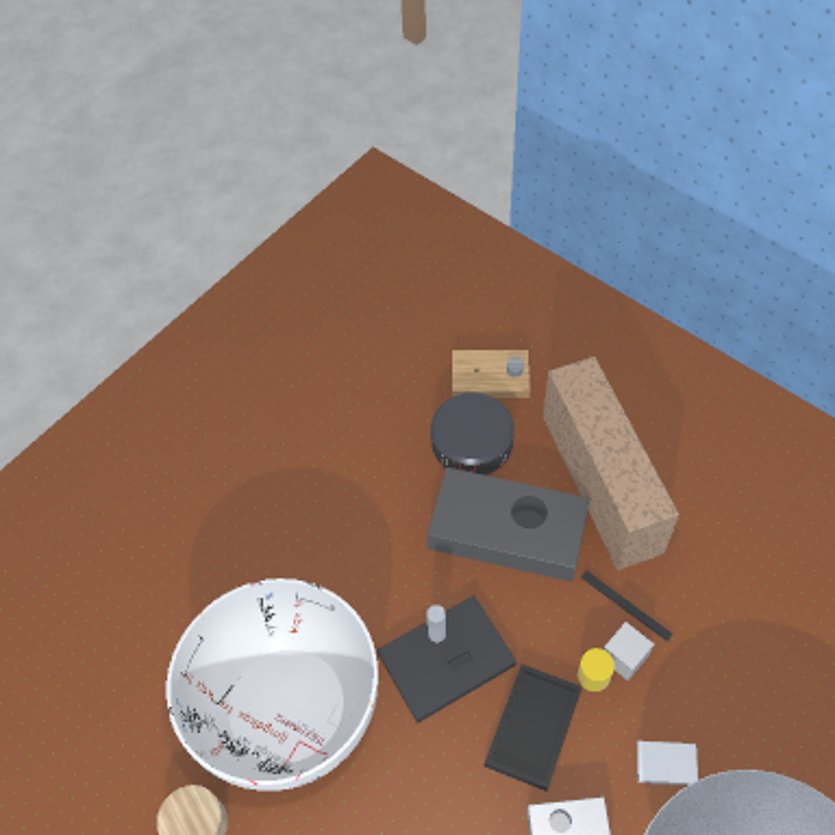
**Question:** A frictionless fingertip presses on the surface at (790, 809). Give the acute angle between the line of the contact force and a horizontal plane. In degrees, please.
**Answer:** ~27 degrees

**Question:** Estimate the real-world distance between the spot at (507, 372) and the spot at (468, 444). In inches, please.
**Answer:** ~4 in

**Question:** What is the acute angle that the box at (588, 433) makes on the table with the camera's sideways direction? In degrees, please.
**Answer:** ~71 degrees

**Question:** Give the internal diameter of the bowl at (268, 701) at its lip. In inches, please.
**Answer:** ~7 in

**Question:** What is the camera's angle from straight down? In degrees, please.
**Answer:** ~32 degrees

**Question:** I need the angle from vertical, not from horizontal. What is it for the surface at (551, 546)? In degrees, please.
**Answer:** ~90 degrees

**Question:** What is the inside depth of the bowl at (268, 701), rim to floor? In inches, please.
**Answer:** ~3 in

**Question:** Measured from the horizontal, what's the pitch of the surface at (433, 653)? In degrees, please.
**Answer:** ~1 degree

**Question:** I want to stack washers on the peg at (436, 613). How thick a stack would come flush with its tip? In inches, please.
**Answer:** ~2 in

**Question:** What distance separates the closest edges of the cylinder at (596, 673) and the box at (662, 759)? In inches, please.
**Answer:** ~2 in

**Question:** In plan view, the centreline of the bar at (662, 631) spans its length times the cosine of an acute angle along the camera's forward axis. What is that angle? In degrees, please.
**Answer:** ~46 degrees

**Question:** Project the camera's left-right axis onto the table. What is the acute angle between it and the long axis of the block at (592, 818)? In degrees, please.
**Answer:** ~5 degrees

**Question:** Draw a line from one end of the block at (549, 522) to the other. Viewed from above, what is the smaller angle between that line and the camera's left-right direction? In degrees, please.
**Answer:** ~15 degrees

